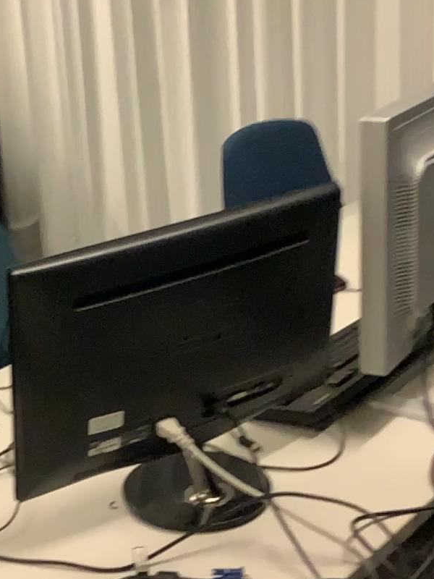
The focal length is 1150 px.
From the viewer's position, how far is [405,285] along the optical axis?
1686 mm

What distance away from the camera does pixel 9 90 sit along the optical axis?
462 centimetres

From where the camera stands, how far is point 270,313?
4.98ft

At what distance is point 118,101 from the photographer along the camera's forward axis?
14.2 feet

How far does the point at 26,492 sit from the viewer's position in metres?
1.41

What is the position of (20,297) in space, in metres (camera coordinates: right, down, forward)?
(-0.22, 0.01, 1.29)

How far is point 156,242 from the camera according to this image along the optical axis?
139cm

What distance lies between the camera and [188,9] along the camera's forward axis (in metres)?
3.98

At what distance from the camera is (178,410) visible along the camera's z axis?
1.47 meters

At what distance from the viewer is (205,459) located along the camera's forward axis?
1551 millimetres
